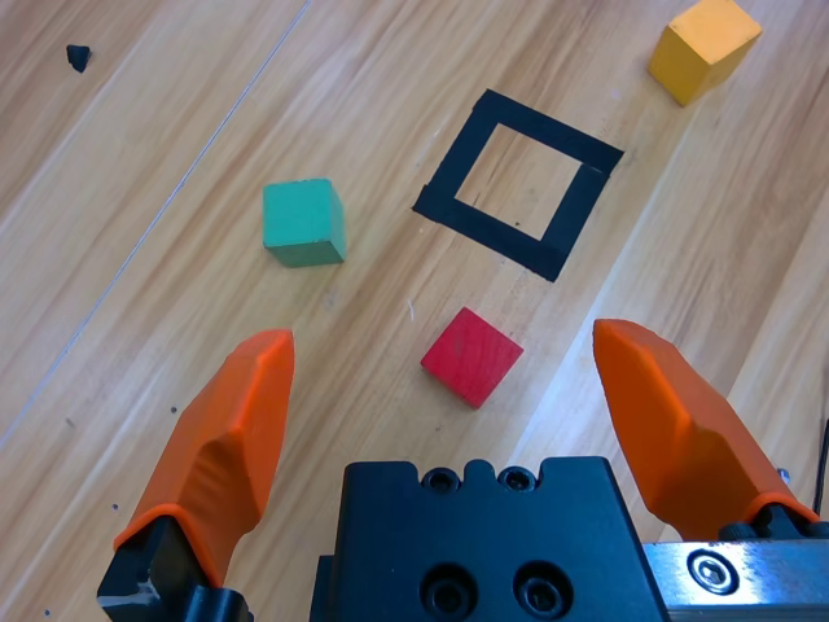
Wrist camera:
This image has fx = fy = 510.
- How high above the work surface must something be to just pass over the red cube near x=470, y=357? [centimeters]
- 4.0 centimetres
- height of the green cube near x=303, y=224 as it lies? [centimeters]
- 4.1 centimetres
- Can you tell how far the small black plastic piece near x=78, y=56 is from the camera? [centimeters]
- 38.6 centimetres
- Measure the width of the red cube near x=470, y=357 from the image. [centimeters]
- 4.0 centimetres
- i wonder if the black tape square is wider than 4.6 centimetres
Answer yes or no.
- Yes
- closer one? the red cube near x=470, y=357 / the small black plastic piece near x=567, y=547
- The small black plastic piece
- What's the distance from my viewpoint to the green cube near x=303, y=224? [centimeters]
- 29.8 centimetres
